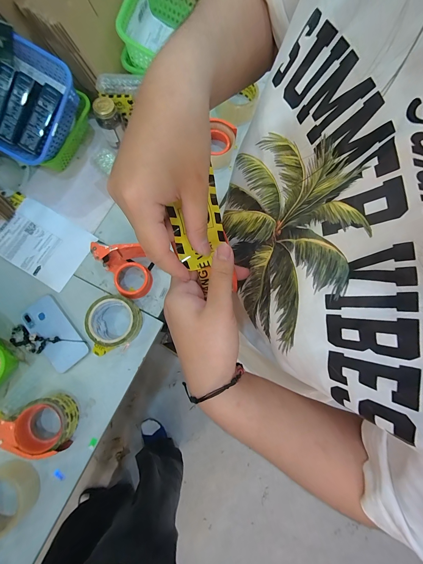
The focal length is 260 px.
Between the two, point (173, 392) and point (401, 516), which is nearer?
point (401, 516)

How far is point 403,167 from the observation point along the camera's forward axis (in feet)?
0.477

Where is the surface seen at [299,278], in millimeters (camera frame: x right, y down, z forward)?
(62, -2, 180)

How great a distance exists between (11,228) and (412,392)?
0.734m

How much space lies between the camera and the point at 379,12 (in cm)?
15.3

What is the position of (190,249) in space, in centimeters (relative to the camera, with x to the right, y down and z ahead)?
(-1.9, -2.9, 23.1)

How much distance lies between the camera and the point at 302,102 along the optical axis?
0.194 m

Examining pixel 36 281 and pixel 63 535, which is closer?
pixel 36 281

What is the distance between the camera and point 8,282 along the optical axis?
55.4cm

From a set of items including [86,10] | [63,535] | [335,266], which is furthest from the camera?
[63,535]

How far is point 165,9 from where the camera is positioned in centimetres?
62.3

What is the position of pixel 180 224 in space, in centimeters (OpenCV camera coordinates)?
(-2.7, -5.0, 22.2)

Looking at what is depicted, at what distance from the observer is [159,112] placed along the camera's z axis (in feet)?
0.529

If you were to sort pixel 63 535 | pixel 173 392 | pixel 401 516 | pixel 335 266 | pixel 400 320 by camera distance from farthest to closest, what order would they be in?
pixel 173 392 > pixel 63 535 > pixel 401 516 > pixel 335 266 > pixel 400 320

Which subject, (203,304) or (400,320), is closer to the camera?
(400,320)

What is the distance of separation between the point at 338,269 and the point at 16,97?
61.9 centimetres

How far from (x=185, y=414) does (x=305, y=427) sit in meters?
1.102

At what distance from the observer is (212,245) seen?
0.776ft

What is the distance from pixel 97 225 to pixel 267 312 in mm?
511

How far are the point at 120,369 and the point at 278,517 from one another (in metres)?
1.102

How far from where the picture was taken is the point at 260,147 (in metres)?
0.229

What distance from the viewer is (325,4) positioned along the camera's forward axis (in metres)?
0.171

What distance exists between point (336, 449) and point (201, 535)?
4.033 ft
